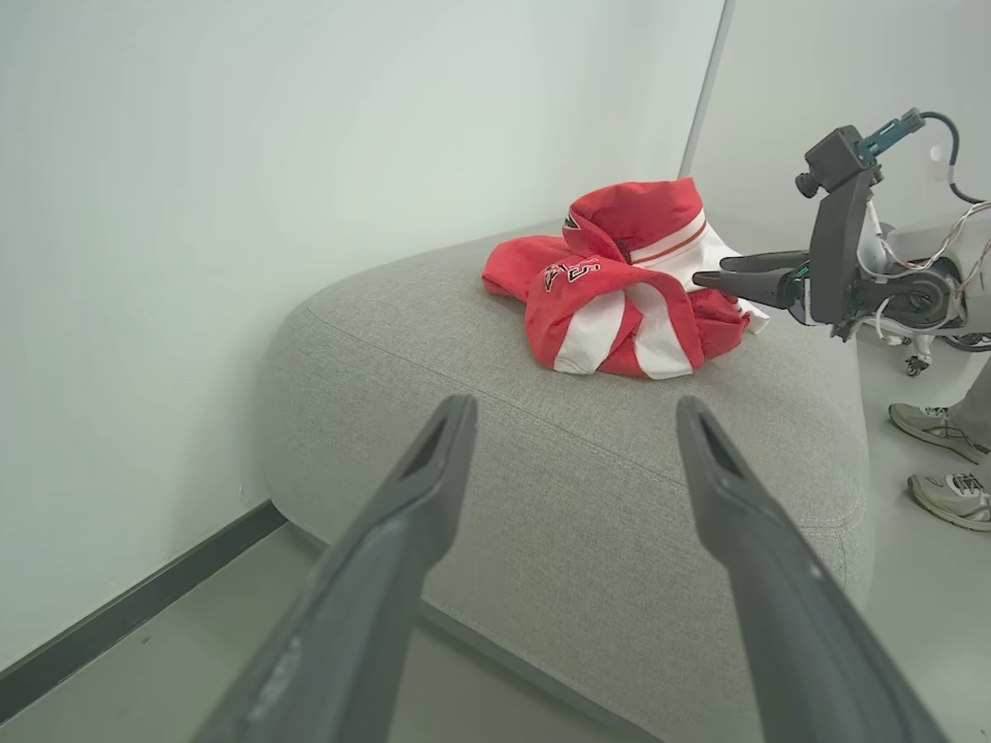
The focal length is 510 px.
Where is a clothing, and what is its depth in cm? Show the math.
Position in the image: (620, 299)
Edges: (529, 347), (719, 237)
Span in the image = √((719 - 529)² + (347 - 237)²) = 220 px
Actual span ≈ 18.5 cm
Distance from the camera = focal length · actual span / span in the image = 510 · 18.5 / 220 = 42.9 cm
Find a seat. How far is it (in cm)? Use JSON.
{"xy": [404, 319], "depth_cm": 44.6}
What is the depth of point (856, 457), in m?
0.406
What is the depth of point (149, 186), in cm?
36.6
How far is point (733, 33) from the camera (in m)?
1.055
